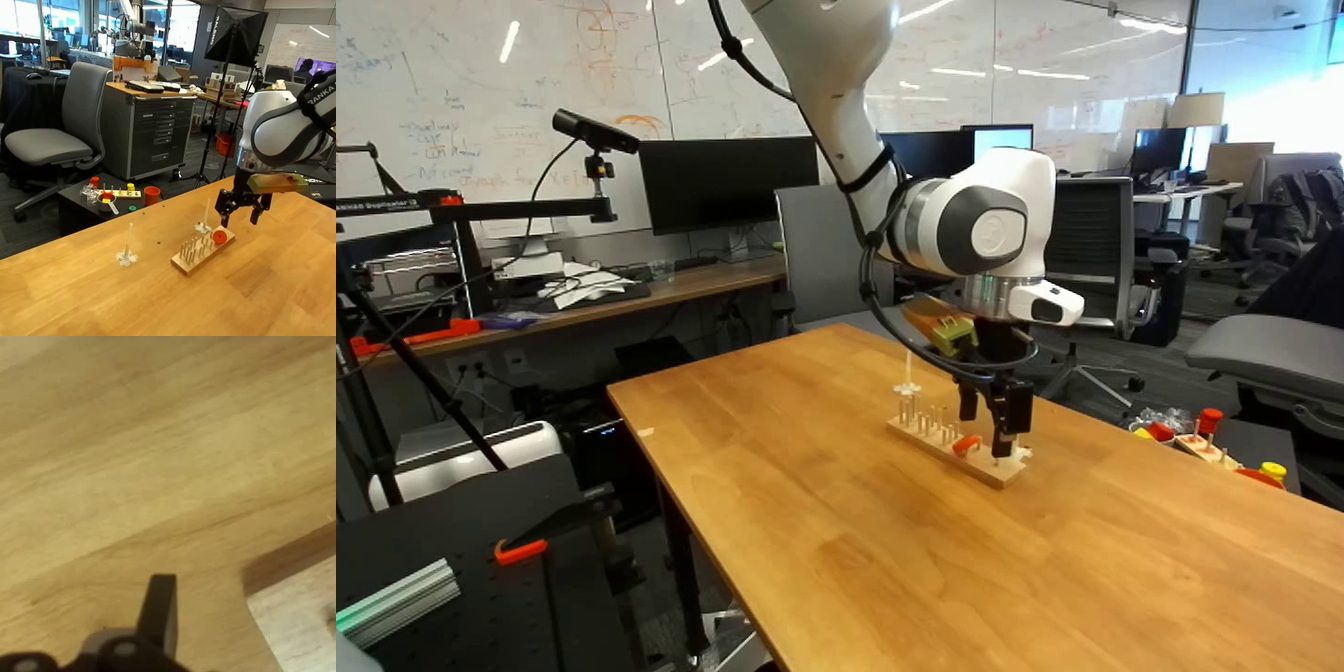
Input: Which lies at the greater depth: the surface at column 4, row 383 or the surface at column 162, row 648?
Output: surface at column 4, row 383
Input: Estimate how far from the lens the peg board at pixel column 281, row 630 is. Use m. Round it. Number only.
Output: 0.22
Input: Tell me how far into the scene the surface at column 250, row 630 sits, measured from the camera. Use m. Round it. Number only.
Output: 0.23
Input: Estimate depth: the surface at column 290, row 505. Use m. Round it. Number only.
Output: 0.22
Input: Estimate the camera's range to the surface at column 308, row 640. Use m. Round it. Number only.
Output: 0.22
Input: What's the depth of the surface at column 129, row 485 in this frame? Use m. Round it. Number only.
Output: 0.22
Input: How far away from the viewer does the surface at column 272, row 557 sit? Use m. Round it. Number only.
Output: 0.22
